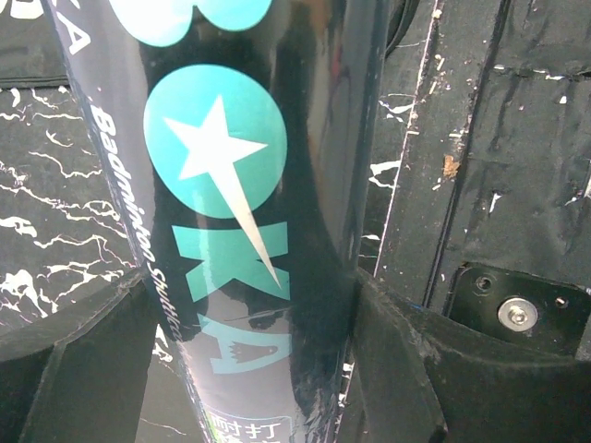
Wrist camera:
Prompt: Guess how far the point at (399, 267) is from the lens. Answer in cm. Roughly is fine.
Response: 26 cm

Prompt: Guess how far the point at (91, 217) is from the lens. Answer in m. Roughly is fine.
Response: 0.30 m

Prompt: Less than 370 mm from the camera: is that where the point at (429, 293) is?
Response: Yes

